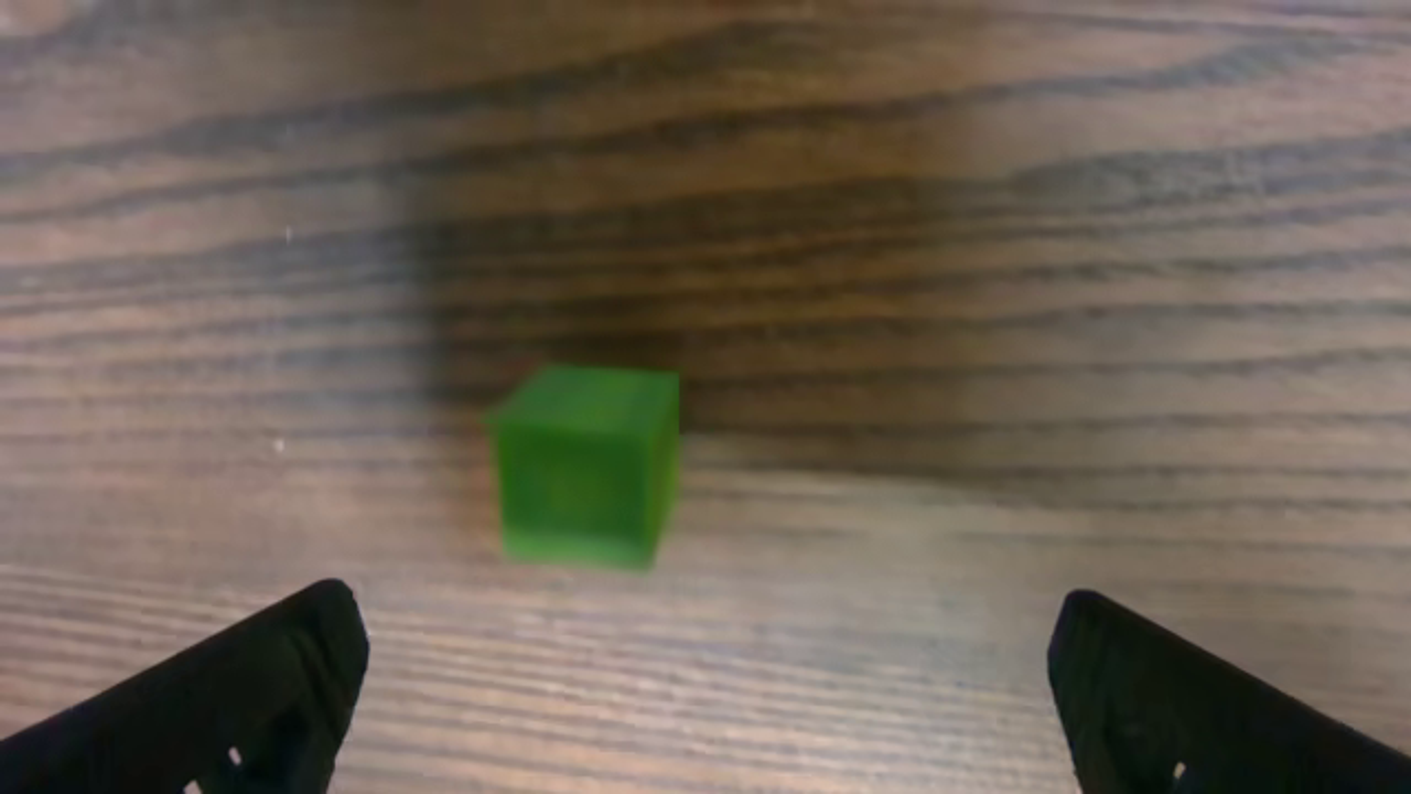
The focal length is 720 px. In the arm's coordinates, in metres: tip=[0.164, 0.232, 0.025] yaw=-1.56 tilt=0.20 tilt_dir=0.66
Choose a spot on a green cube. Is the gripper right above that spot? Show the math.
Green cube: at (587, 462)
Spot straight below the gripper: (734, 488)
Error right in the picture ~ -0.021 m
Error up in the picture ~ 0.016 m
Picture right, in the arm's axes = (cos(yaw), sin(yaw)) = (cos(-1.56), sin(-1.56)) = (0.011, -1.000)
Picture up, in the arm's axes = (-sin(yaw), cos(yaw)) = (1.000, 0.011)
Move = error right * picture right + error up * picture up = -0.021 * (0.011, -1.000) + 0.016 * (1.000, 0.011) = (0.016, 0.021) m
New position = tip + move = (0.164, 0.232) + (0.016, 0.021) = (0.180, 0.253) m
Distance to move = sqrt(0.016**2 + 0.021**2) = 0.026 m
Lined up (within 0.02 m)? 0.026 >= 0.02, so no
